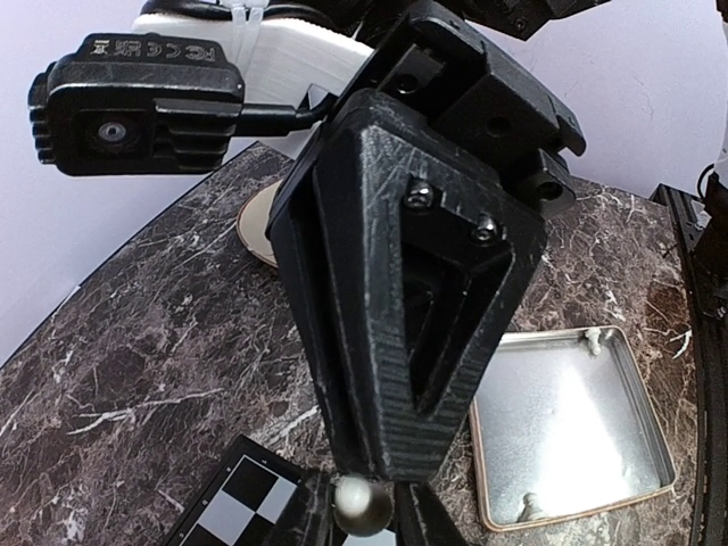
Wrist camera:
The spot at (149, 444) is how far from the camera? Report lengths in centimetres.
28.2 centimetres.

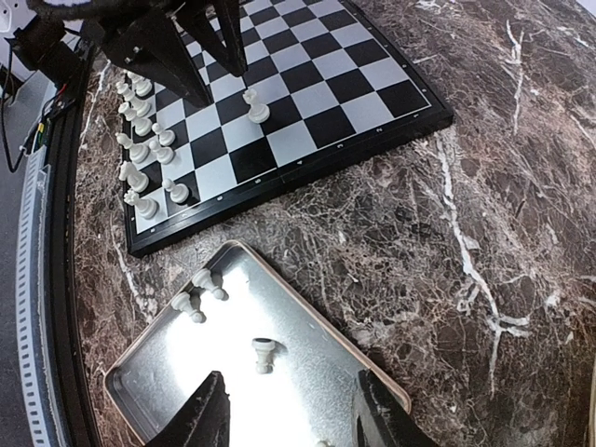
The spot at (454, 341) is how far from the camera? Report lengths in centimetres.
17.4 centimetres.

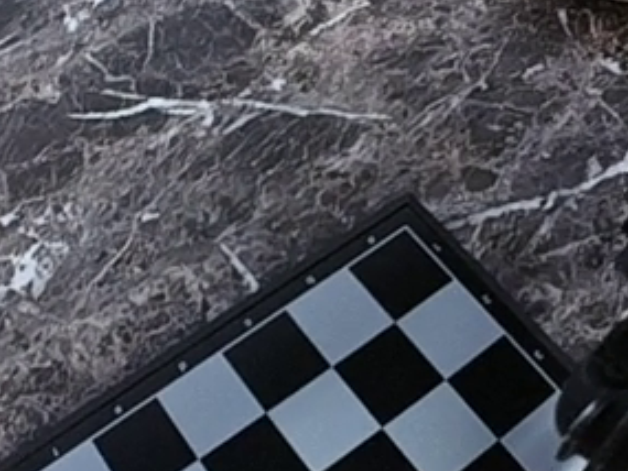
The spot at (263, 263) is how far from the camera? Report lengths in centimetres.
33.9 centimetres.

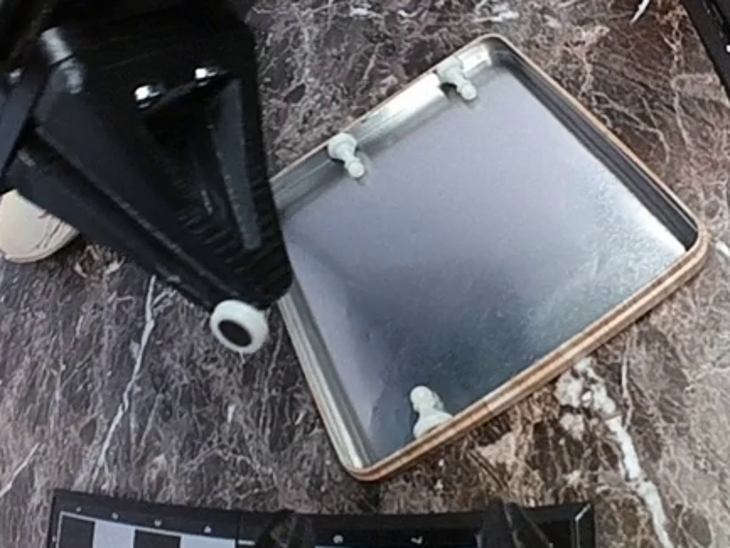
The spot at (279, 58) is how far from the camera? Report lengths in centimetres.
38.8 centimetres.

